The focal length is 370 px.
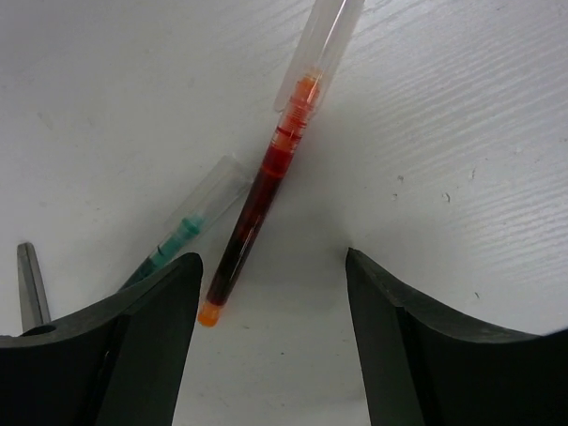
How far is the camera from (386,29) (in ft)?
0.408

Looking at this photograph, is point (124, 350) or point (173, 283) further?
point (173, 283)

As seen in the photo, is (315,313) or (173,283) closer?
(173,283)

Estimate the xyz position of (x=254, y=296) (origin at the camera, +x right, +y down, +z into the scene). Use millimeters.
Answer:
(-13, 37, 165)

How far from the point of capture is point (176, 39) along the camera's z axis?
0.443 ft

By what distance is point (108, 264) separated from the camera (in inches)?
6.73

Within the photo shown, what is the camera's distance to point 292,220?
15.1cm

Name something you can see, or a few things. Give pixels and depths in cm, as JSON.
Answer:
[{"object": "green pen", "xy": [186, 233], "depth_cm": 15.7}, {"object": "orange-red pen", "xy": [266, 186], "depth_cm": 14.1}]

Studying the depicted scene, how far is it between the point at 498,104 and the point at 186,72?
0.369ft

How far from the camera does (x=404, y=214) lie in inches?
5.66

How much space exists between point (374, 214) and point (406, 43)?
0.062 meters

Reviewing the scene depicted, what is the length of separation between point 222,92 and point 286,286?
84mm

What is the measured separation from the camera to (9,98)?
0.151 metres

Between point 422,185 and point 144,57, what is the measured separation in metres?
0.115

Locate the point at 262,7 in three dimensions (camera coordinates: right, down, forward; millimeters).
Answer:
(-7, -71, 128)

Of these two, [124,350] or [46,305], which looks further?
[46,305]

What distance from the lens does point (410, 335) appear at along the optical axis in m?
0.073

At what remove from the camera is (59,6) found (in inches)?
5.38
